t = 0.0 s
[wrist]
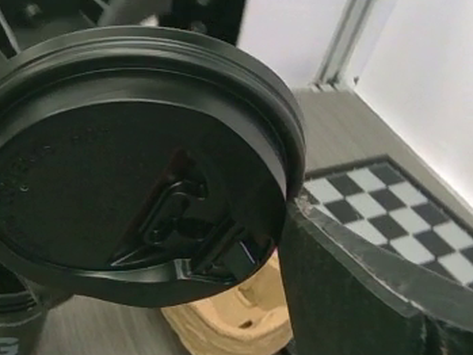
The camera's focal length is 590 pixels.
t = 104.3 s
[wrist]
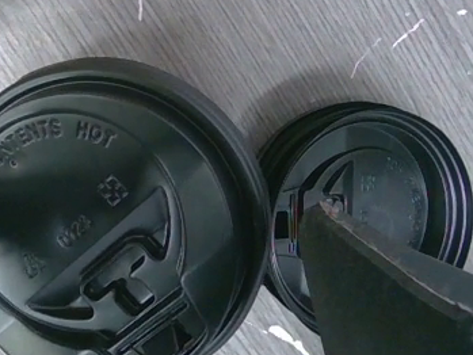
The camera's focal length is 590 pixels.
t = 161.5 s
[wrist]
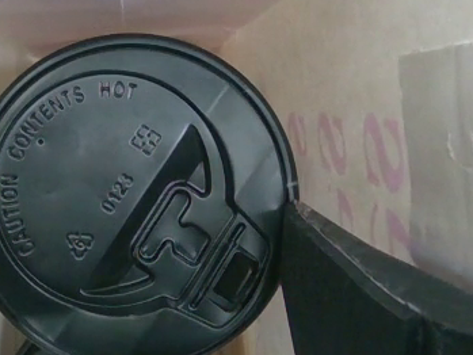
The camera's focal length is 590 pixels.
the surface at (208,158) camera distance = 14.6 cm
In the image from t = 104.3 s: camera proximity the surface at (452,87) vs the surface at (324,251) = the surface at (324,251)
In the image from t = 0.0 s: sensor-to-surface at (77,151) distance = 12.4 cm
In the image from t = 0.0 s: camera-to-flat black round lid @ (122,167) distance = 12.9 cm
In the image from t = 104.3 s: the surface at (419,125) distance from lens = 24.0 cm
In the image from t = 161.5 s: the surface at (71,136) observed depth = 14.1 cm
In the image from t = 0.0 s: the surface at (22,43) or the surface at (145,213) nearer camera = the surface at (145,213)
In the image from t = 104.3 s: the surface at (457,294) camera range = 9.3 cm
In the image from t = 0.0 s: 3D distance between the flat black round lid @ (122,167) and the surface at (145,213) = 1.5 cm
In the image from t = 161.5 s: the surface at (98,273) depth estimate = 14.0 cm
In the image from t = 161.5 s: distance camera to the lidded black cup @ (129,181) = 14.3 cm
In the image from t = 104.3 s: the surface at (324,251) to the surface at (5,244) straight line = 7.7 cm
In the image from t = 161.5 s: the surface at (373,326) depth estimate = 9.4 cm
